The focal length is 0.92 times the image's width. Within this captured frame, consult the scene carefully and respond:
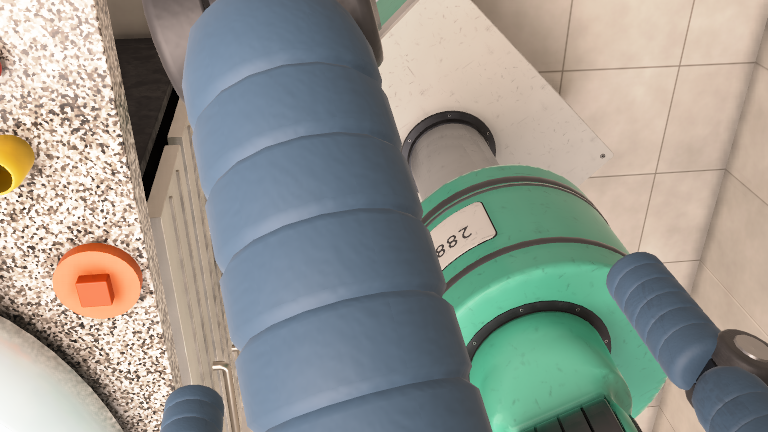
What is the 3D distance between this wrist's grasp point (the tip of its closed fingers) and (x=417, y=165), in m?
1.192

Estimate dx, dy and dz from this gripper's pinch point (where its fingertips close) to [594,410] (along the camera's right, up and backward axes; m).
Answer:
(0.218, -0.196, -0.555)

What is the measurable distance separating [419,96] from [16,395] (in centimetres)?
85.9

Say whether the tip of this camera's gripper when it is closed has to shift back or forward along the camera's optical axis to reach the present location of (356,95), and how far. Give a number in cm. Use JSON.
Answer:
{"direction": "back", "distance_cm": 12.4}

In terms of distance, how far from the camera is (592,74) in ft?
5.732

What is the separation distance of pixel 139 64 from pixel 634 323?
1.390m

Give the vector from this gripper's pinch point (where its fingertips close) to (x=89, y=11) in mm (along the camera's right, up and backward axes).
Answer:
(-292, 208, -533)

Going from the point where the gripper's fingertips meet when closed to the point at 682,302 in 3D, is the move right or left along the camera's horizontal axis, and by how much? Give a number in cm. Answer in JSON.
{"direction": "right", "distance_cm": 7.3}

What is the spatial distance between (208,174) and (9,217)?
86.7 cm

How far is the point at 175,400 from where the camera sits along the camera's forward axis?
0.616 feet

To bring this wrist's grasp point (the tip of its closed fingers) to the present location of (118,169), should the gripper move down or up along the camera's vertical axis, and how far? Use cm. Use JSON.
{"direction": "up", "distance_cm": 5.6}

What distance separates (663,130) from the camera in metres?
1.855

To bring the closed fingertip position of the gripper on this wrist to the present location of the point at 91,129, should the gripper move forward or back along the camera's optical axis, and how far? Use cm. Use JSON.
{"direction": "forward", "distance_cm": 59.6}

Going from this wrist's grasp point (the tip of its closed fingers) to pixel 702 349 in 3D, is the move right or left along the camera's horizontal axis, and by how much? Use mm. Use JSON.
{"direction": "right", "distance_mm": 72}

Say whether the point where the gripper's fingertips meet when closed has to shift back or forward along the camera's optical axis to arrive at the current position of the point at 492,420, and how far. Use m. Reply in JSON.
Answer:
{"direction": "forward", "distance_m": 0.628}

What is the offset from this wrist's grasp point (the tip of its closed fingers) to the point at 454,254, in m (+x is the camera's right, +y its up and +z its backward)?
(0.092, -0.045, -0.735)

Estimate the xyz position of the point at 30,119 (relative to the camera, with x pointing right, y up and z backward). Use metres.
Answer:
(-0.376, 0.103, -0.758)

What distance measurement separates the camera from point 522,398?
0.798m

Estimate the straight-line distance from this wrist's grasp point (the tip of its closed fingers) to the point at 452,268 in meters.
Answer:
0.730

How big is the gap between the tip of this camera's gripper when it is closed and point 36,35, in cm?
66.7
